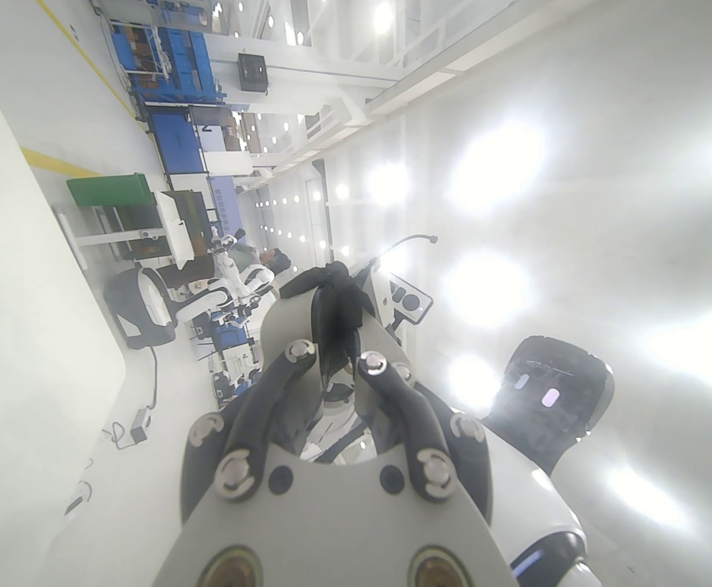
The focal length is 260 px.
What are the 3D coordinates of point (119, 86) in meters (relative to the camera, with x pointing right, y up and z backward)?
(-4.022, 3.511, -4.202)

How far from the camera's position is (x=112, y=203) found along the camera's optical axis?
6.580 feet

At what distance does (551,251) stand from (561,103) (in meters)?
2.56

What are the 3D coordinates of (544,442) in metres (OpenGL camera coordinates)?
(0.338, -0.269, -0.480)

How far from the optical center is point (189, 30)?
464.4cm

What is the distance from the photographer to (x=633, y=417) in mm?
4891

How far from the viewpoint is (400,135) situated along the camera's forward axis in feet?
26.43

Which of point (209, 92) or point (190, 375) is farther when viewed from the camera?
point (209, 92)

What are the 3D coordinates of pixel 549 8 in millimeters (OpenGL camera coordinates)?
(2882, 4263, -4074)

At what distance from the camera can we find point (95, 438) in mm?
432

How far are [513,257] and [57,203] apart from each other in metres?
6.96

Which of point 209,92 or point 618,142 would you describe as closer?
point 618,142

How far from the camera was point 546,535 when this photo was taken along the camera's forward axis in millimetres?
333

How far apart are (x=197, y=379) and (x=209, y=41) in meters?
6.97

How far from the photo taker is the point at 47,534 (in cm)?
30.3

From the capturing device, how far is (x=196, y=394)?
421.2 centimetres

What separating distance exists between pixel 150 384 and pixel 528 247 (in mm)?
6736

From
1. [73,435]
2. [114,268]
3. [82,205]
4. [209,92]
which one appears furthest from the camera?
[209,92]

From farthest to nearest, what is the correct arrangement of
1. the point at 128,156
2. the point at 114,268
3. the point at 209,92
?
the point at 209,92 > the point at 128,156 > the point at 114,268

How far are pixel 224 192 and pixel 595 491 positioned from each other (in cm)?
1282.8

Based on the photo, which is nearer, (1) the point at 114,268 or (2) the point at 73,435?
(2) the point at 73,435

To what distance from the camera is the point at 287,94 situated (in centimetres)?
684.4

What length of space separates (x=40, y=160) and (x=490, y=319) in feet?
24.76
